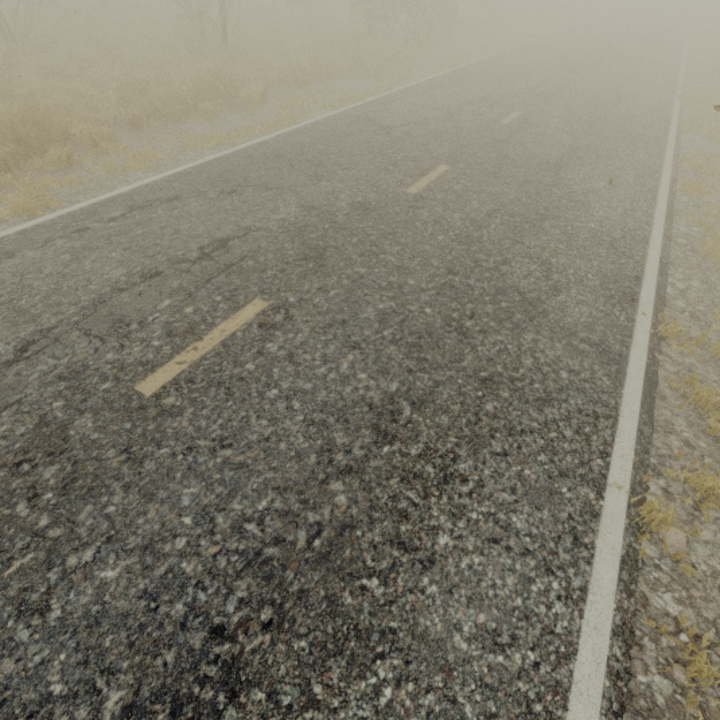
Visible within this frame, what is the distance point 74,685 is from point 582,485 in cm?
334

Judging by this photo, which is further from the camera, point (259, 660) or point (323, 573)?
point (323, 573)

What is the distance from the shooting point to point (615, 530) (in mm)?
2977

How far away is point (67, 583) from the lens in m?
2.57

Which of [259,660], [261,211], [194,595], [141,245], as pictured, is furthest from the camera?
[261,211]

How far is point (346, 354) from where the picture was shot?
402cm

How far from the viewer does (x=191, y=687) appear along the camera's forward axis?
7.36 feet

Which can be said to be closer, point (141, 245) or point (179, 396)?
point (179, 396)

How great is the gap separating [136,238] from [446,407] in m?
4.35

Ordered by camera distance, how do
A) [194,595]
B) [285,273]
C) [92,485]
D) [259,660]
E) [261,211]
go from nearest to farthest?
[259,660], [194,595], [92,485], [285,273], [261,211]

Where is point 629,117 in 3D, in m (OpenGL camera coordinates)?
(7.25, 6.51, -11.16)

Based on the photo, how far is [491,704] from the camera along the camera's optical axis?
2.25 metres

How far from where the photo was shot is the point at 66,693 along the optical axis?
2209 millimetres

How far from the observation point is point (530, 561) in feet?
9.12

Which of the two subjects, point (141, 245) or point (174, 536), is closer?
point (174, 536)

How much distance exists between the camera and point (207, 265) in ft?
16.4

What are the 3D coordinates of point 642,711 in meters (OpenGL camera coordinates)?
(1.59, -1.97, -2.34)

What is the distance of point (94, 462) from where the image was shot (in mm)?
3128

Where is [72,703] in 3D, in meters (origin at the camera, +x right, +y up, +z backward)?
(-1.39, -1.67, -2.18)

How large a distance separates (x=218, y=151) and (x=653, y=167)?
28.6ft

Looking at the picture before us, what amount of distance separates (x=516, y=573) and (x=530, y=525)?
1.22 ft

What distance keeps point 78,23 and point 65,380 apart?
18316 mm
